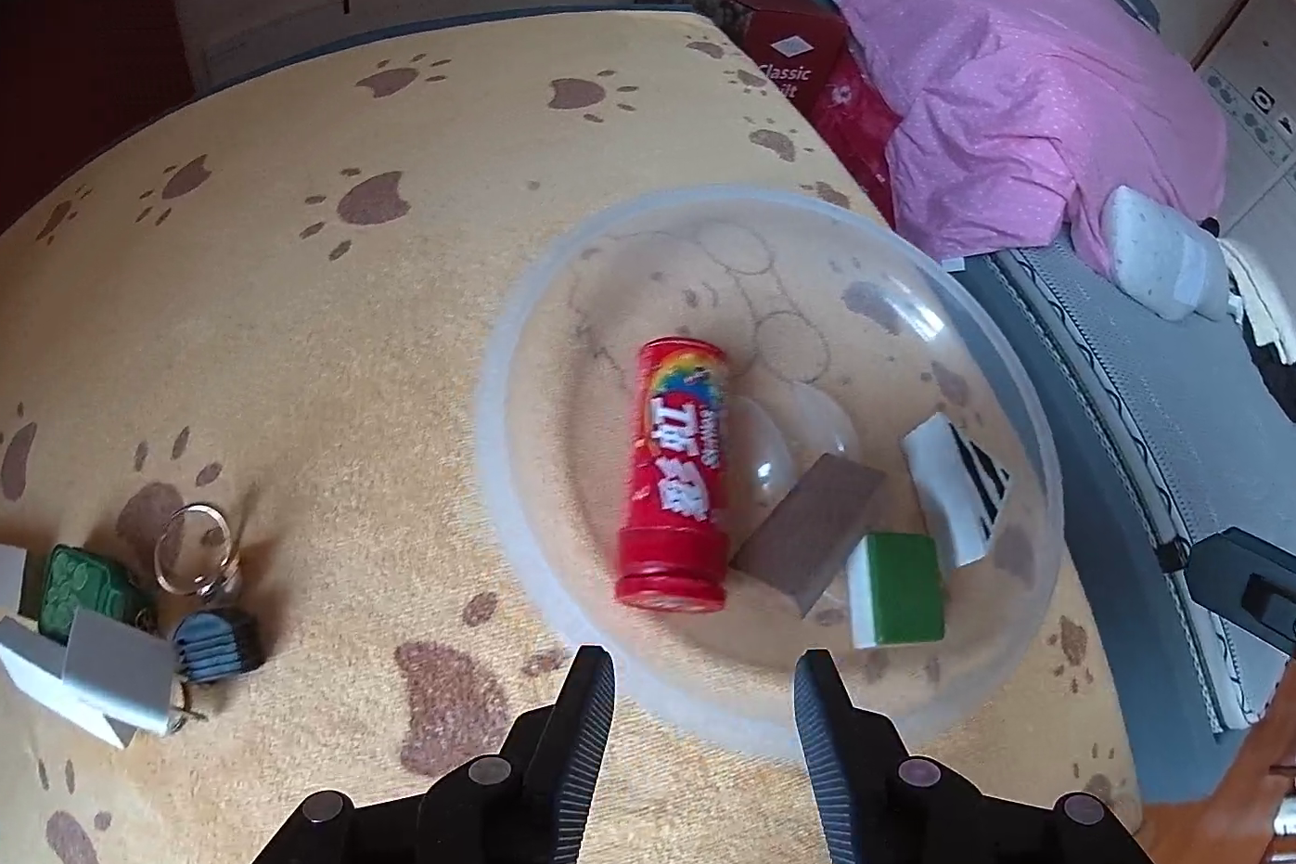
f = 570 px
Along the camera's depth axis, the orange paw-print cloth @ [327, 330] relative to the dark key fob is farther.
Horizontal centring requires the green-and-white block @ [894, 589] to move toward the left.
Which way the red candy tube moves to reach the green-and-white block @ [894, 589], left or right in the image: right.
